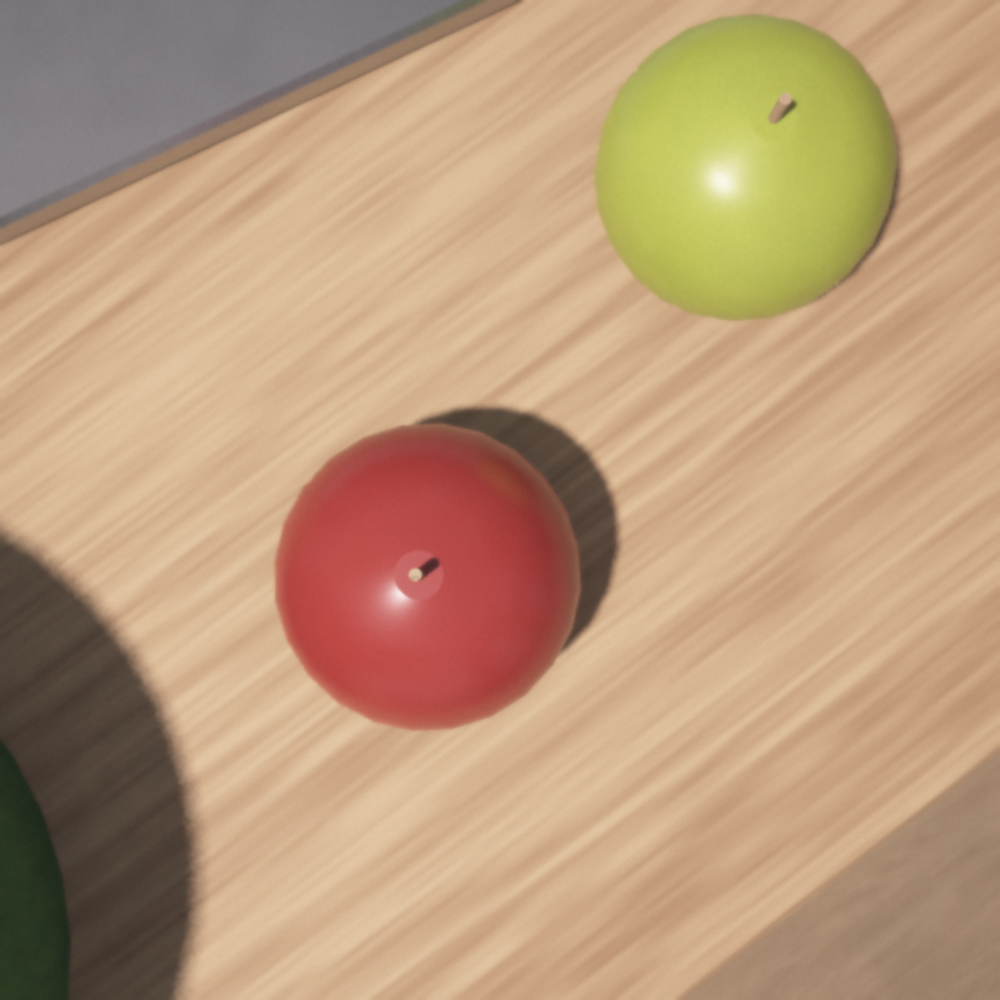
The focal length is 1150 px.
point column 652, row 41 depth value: 0.32 m
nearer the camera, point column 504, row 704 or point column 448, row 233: point column 504, row 704
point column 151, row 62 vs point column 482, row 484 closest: point column 482, row 484
